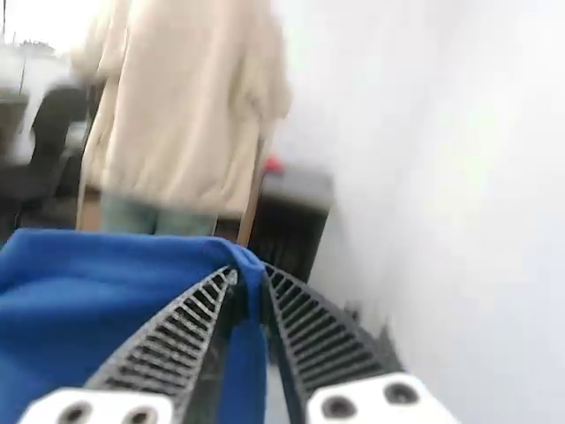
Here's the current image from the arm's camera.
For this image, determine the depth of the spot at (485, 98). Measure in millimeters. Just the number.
1189
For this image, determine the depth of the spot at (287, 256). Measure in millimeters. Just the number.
1719
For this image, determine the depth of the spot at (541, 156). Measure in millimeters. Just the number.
915
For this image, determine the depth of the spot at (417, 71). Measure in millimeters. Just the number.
1572
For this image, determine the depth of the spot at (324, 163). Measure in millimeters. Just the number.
1799
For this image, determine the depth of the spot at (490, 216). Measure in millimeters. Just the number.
1032
